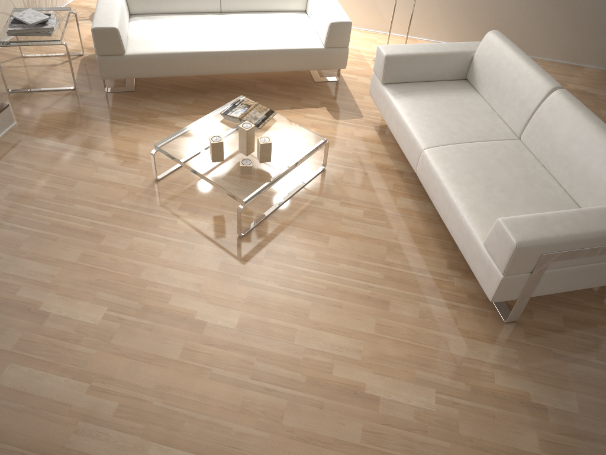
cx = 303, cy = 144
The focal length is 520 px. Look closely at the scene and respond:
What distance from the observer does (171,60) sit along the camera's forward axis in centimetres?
358

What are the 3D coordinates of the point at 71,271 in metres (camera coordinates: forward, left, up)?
(2.53, 1.13, -0.62)

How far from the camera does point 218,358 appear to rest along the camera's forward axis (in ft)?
7.33

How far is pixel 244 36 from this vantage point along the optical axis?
3.78 m

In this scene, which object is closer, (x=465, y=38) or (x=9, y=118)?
(x=9, y=118)

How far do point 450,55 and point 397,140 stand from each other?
71 cm

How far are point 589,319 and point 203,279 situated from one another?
190cm

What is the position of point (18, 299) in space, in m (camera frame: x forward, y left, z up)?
(2.39, 1.31, -0.71)

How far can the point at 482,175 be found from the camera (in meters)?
2.71

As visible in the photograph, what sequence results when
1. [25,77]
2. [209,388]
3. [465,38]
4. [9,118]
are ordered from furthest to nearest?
1. [465,38]
2. [25,77]
3. [9,118]
4. [209,388]

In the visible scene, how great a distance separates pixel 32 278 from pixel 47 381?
56 centimetres

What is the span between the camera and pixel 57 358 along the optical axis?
7.16ft

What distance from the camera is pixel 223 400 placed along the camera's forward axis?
2094 mm

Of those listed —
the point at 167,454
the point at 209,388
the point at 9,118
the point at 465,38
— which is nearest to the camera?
the point at 167,454

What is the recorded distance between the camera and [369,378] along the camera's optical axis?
2211 mm

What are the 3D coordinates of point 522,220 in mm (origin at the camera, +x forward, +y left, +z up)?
(2214, -937, -323)

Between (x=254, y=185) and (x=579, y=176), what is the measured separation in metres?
1.64

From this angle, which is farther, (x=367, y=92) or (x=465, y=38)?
(x=465, y=38)

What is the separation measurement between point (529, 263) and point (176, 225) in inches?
69.3

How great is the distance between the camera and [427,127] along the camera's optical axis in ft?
9.97

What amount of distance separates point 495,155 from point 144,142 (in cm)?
215

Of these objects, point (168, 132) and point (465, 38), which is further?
point (465, 38)

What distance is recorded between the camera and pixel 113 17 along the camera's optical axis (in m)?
3.46
